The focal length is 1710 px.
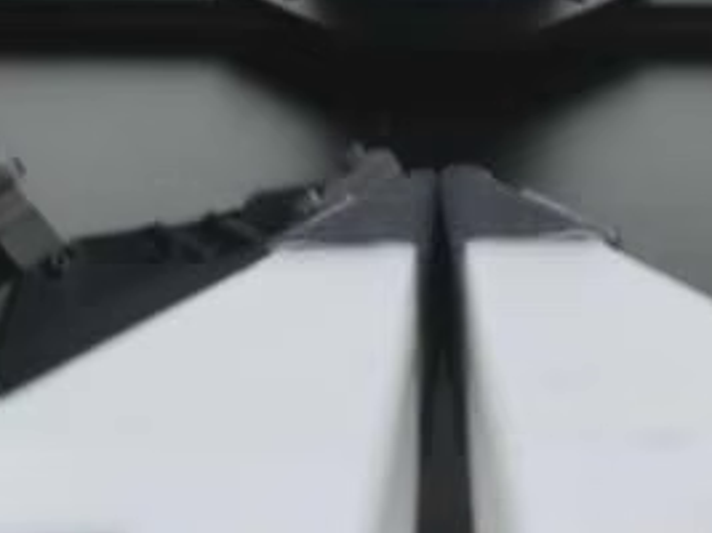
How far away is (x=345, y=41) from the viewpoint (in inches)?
28.98

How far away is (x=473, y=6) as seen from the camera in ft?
2.441

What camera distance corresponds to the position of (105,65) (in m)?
0.755

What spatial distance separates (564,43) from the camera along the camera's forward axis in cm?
75.0

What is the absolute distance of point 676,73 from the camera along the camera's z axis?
73.5 cm

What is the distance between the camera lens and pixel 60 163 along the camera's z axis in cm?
68.8

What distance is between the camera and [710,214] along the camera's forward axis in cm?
64.5

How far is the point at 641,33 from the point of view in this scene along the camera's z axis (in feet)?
2.511

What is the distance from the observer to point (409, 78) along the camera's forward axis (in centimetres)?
73.9
